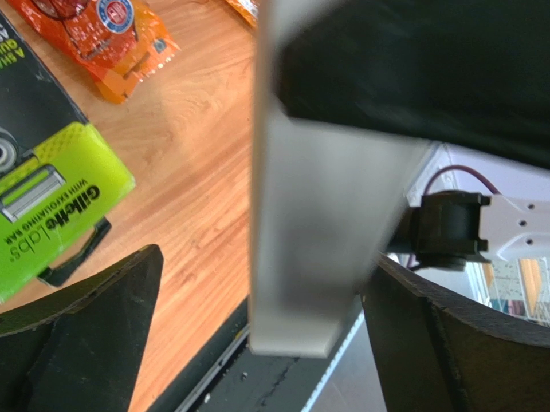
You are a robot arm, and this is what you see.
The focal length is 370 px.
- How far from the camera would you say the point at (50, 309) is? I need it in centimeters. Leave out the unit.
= 8.2
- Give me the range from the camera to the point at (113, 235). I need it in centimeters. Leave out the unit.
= 26.7
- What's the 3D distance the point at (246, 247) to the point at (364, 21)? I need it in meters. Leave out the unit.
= 0.319
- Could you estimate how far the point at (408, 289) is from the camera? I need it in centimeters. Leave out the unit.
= 10.2
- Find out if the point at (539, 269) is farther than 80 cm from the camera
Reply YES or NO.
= YES.
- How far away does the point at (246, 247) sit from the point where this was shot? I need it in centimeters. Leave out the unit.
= 36.0
